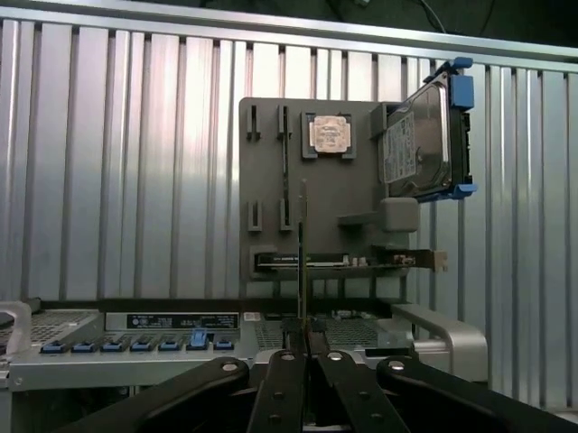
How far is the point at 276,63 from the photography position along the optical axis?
0.437 metres

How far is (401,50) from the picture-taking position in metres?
0.459

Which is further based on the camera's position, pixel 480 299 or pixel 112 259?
pixel 480 299

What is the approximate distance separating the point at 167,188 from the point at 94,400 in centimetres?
22.4

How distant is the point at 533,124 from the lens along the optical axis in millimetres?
484

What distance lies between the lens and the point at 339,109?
17.10 inches

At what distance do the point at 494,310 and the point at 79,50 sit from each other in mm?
602

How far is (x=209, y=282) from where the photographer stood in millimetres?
411

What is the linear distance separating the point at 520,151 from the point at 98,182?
1.770ft

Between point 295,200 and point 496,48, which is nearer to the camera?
point 295,200

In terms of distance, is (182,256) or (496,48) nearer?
(182,256)

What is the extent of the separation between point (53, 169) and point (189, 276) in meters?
0.194

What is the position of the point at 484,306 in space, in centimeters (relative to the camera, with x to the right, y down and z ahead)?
(25.6, 11.1, 45.9)

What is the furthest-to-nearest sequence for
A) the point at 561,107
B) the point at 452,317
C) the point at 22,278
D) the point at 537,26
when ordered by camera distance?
the point at 537,26 → the point at 561,107 → the point at 452,317 → the point at 22,278

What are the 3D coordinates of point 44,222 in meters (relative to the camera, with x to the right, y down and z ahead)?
(-0.270, 0.001, 0.391)

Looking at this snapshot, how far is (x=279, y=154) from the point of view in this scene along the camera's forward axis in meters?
0.421

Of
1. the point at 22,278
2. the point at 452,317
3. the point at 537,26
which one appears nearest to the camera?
the point at 22,278

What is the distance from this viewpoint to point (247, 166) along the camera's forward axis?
16.35 inches

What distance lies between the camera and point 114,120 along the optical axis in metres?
0.407

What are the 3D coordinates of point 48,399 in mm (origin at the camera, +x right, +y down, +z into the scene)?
(-190, 141, 279)

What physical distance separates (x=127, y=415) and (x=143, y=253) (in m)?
0.352

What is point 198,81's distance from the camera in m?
0.423

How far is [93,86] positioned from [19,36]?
0.314ft
